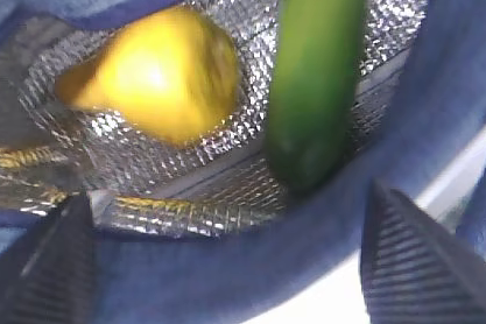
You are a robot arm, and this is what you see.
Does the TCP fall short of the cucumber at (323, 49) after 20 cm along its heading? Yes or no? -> No
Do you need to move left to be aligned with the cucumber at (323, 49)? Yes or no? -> No
